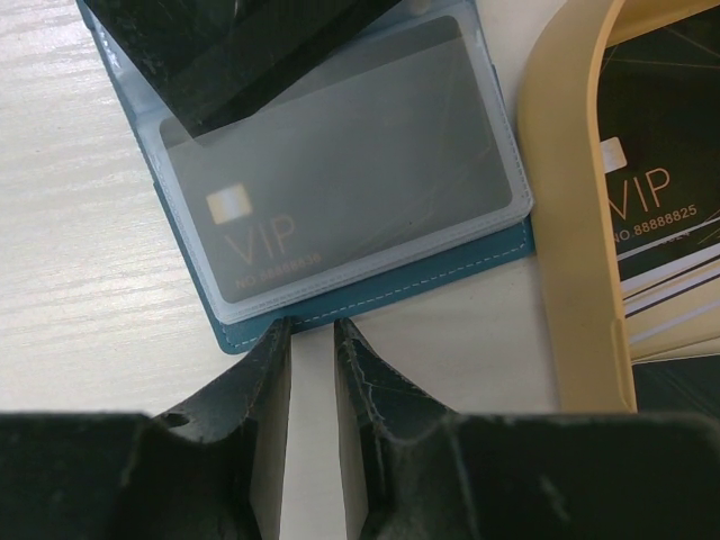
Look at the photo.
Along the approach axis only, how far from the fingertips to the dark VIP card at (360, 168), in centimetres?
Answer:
2.3 centimetres or so.
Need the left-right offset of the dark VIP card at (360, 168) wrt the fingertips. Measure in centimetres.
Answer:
1.3 centimetres to the right to line up with the dark VIP card at (360, 168).
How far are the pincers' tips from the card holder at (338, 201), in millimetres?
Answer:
40 millimetres.
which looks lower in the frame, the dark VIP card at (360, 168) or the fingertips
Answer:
In the frame, the fingertips appear lower than the dark VIP card at (360, 168).
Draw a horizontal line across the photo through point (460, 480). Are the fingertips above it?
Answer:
Yes.
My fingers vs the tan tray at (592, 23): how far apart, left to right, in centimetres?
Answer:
6.1 centimetres to the right or so.
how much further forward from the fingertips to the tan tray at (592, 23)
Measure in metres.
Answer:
0.026 metres forward.
